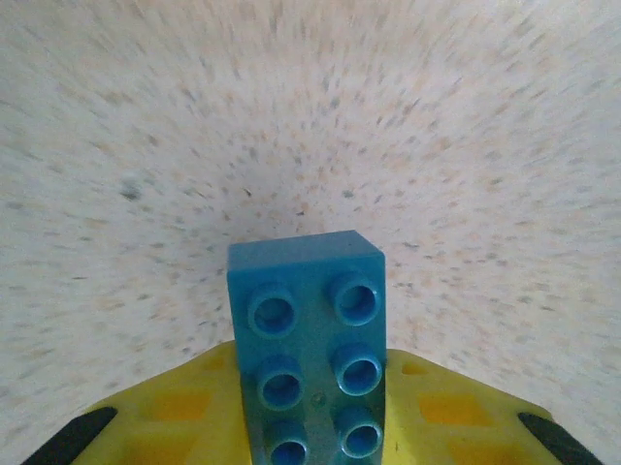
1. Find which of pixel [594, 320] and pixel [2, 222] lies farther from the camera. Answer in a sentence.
As for pixel [594, 320] and pixel [2, 222], the farther away is pixel [594, 320].
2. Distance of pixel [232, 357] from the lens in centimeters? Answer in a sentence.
In camera coordinates, pixel [232, 357] has a depth of 8.4 centimeters.
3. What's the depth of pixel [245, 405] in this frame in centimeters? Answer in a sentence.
In this image, the depth of pixel [245, 405] is roughly 7.4 centimeters.
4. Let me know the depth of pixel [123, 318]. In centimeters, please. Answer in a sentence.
The camera is separated from pixel [123, 318] by 14.3 centimeters.
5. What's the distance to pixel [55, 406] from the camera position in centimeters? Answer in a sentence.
The scene depth at pixel [55, 406] is 14.3 centimeters.
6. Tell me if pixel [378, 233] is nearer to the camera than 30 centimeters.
yes
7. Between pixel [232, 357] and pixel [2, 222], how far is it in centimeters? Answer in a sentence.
A string stretched from pixel [2, 222] to pixel [232, 357] would measure 10.9 centimeters.
